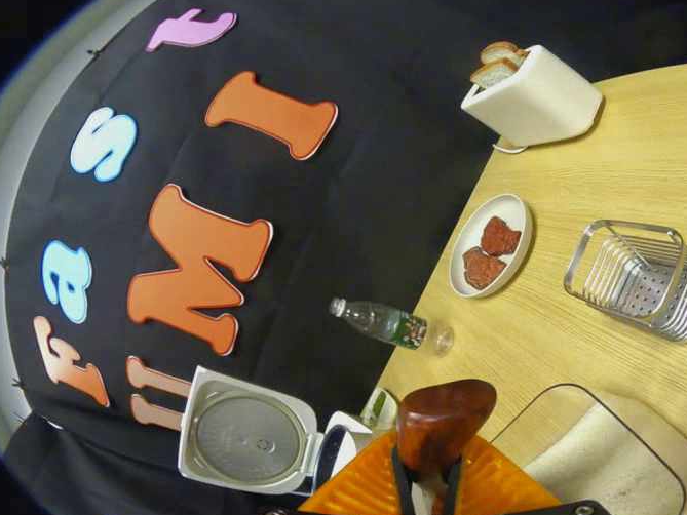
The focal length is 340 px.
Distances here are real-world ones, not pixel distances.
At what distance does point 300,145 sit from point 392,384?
0.634 meters

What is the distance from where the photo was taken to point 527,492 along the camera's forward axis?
64 millimetres

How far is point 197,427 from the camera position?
41.9 centimetres

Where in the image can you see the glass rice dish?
(606, 467)

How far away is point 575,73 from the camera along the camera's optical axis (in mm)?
313

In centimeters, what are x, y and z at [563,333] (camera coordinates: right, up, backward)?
(24.7, -9.8, -30.4)

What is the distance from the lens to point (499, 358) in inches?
15.55

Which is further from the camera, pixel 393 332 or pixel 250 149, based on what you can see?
pixel 250 149

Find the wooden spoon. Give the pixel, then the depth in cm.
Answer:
(442, 424), 8.2 cm

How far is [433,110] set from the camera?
666 mm

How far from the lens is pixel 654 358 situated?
0.178 metres

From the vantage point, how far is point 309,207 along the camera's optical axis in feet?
2.268

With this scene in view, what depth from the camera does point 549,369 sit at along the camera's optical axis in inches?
11.81

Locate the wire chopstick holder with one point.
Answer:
(643, 281)

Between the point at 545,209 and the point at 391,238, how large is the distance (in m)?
0.362

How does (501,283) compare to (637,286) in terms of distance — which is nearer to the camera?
(637,286)

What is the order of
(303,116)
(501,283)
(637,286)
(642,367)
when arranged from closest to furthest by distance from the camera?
(642,367) < (637,286) < (501,283) < (303,116)

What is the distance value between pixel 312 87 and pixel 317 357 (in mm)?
698

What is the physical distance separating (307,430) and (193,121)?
745mm

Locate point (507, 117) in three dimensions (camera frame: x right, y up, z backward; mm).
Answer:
(236, 255, -420)
